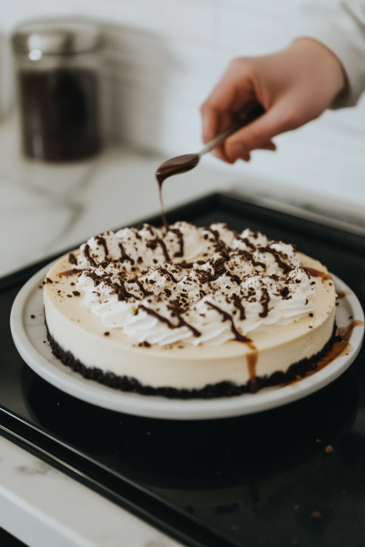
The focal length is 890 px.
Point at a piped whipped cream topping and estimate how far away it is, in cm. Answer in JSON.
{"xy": [191, 282], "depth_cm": 63.2}
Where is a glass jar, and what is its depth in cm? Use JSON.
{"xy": [58, 87], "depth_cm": 99.8}
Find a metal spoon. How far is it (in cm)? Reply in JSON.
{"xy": [212, 143], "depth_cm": 78.3}
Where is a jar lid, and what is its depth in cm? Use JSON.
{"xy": [56, 37], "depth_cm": 98.1}
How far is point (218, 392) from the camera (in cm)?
57.9
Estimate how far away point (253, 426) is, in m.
0.59
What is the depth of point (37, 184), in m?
1.04
